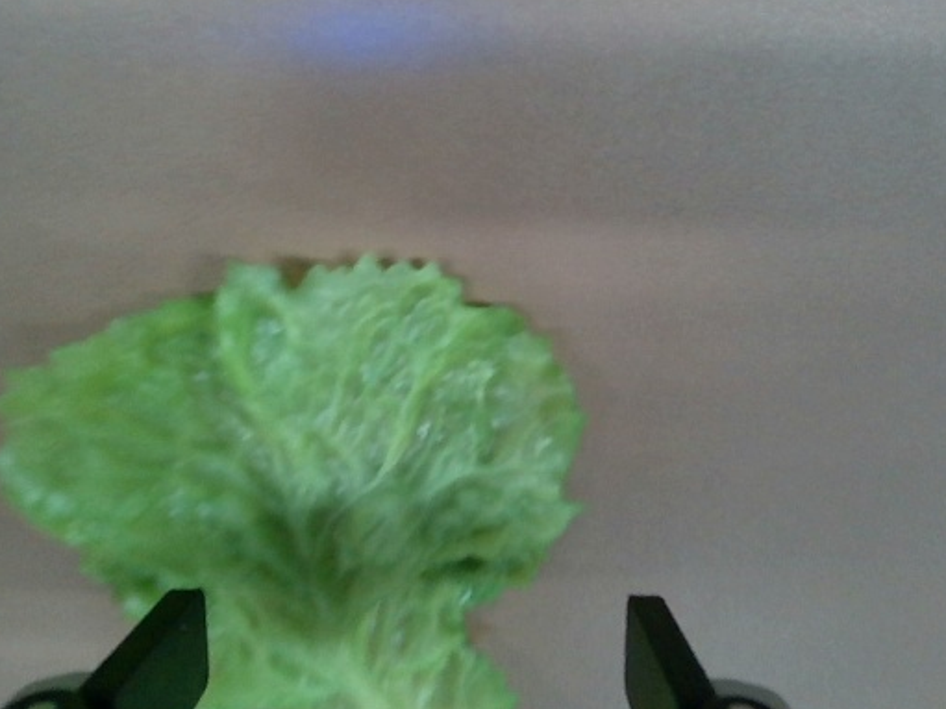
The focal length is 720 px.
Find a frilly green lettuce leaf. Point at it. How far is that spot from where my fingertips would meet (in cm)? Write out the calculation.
Where the fingertips would meet: at (422, 610), depth ≈ 16.4 cm
Frilly green lettuce leaf: at (308, 467), depth ≈ 14.3 cm
Ahead = object depth − fingertip depth = 14.3 − 16.4 = -2.1 cm
Right of the fingertips ≈ -2.1 cm
Down from the fingertips ≈ -3.6 cm
Total distance = √(ahead² + right² + down²) = √((-2.1)² + (-2.1)² + (-3.6)²) = 4.7 cm
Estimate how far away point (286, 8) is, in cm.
12.1
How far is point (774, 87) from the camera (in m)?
0.134
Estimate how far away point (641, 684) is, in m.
0.134
